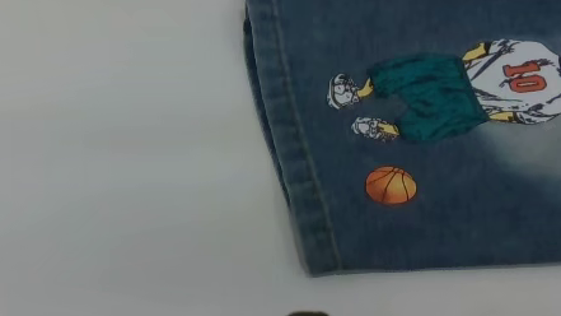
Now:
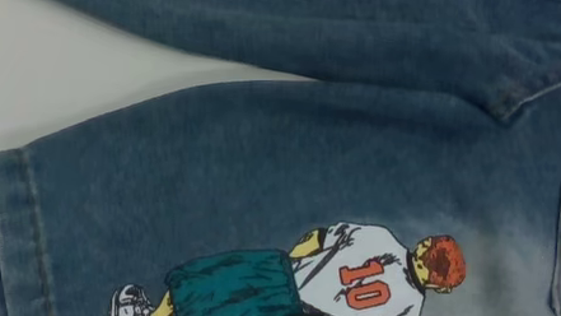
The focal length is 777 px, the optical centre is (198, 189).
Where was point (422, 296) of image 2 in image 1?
out of view
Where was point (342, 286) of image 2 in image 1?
[506, 77]
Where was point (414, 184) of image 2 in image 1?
out of view
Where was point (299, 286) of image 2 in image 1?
[471, 78]
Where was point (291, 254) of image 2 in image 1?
[463, 58]
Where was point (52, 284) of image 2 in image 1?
[288, 71]
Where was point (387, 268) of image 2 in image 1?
[543, 67]
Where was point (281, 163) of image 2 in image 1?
[453, 3]
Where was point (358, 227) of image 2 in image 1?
[517, 42]
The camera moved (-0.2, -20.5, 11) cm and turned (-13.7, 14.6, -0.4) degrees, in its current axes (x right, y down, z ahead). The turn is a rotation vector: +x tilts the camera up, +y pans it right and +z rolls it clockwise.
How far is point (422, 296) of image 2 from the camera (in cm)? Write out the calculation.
Same point in image 1: out of view, so can't triangulate
Depth ≈ 33.1 cm
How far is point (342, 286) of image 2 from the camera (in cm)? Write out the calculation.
Same point in image 1: (506, 77)
Lens distortion: small
With the camera's turn undone = (506, 77) rotated by (13.7, -14.6, 0.4) degrees = (306, -108)
Parallax in y = -108 - 286 = -394 px
Pixels from centre = -108 - 189 = -297 px
Depth = (focal length × move down - pixels from centre × move ahead) / parallax = (777 × (-20.5) - (-297) × 11) / (-394) = (-15928.5 - (-3267)) / (-394) = -12661.5 / (-394) = 32.1 cm
